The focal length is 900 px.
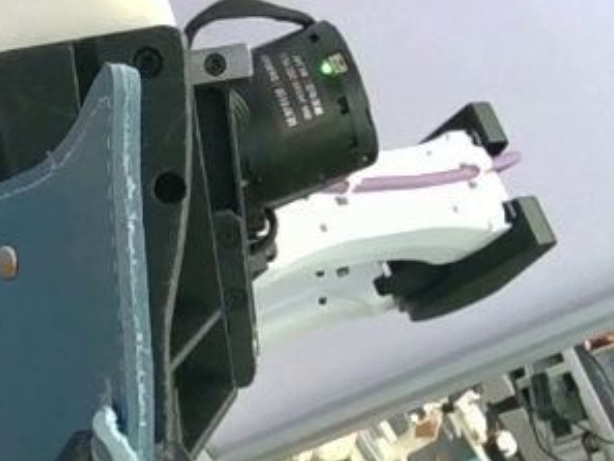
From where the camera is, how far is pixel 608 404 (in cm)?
103.8

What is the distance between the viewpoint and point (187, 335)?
0.754 feet

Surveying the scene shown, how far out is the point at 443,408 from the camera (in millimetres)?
1525

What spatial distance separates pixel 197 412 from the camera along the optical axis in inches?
9.27

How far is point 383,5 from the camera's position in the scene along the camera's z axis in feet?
2.678

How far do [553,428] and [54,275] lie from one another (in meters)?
1.015

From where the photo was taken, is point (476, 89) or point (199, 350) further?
point (476, 89)

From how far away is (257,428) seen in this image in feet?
3.229

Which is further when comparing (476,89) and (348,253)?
(476,89)

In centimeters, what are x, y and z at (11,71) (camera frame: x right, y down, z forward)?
(-7.3, -3.9, 21.6)

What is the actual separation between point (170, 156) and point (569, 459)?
3.214ft

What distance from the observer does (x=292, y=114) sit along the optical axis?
31.9 centimetres

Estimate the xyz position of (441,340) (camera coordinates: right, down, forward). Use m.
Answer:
(0.130, 0.111, 0.926)

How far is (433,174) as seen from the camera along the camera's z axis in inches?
19.46

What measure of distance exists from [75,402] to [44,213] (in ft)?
0.108

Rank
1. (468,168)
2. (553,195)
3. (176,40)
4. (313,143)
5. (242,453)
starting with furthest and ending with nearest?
(242,453) → (553,195) → (468,168) → (313,143) → (176,40)

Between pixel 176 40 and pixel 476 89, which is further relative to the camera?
pixel 476 89

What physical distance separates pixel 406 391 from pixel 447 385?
0.041m

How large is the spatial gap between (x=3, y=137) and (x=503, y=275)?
37.6cm

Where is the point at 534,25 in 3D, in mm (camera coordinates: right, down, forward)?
(182, -166, 814)

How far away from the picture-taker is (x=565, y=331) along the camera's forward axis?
886 mm

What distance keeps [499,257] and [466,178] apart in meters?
0.053

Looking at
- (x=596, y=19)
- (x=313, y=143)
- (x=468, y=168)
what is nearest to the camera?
(x=313, y=143)
